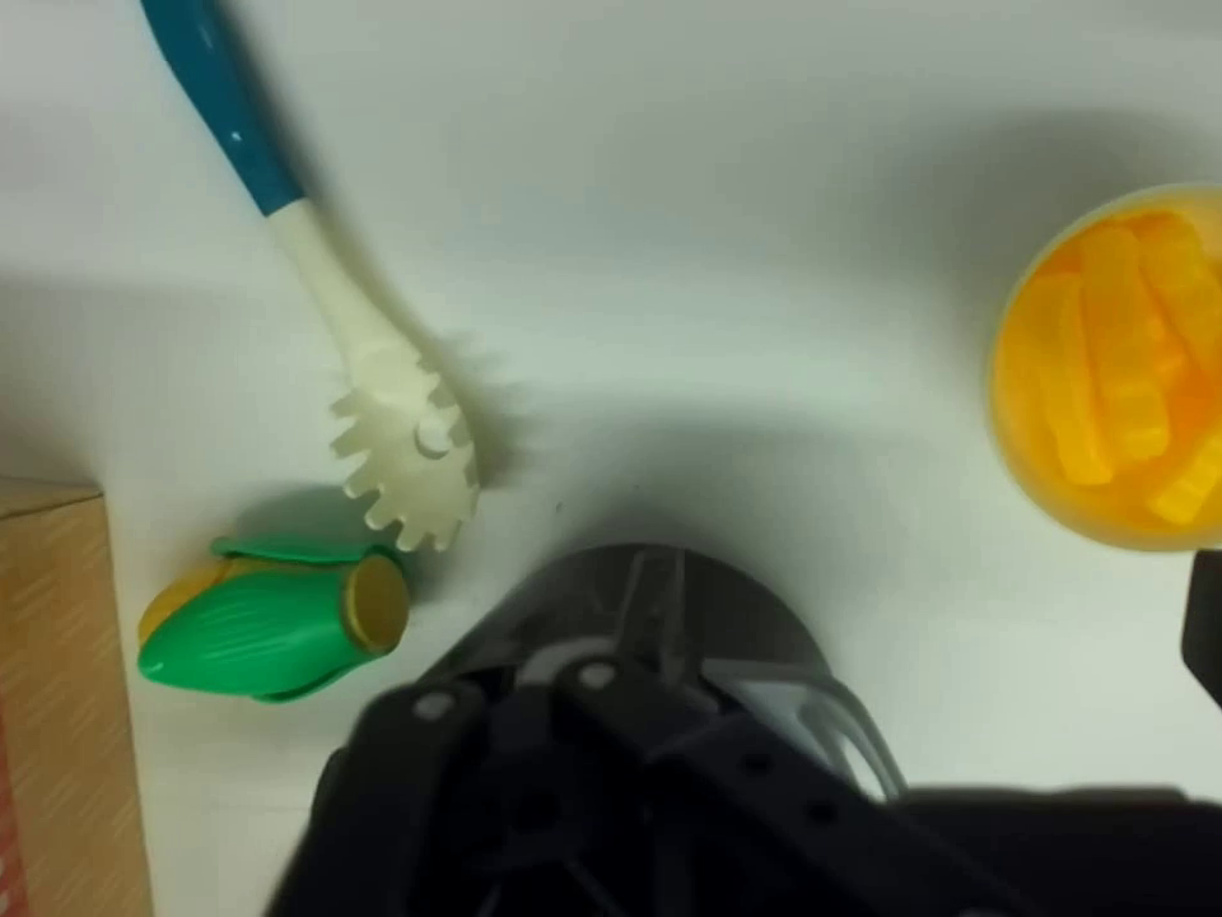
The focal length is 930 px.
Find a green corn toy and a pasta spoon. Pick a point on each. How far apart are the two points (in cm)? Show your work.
Green corn toy: at (264, 625), depth ≈ 24.0 cm
Pasta spoon: at (409, 438), depth ≈ 24.9 cm
Offset across the image ≈ 5.9 cm
Depth offset = 24.9 − 24.0 = 0.9 cm
Straight-line distance = √(offset across the image² + depth offset²) = √(5.9² + 0.9²) = 6.0 cm
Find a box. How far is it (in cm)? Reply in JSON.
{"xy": [52, 713], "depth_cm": 25.6}
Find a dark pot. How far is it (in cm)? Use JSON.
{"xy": [747, 604], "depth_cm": 24.6}
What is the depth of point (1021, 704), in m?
0.266
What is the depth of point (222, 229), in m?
0.252
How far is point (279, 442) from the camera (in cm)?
26.7
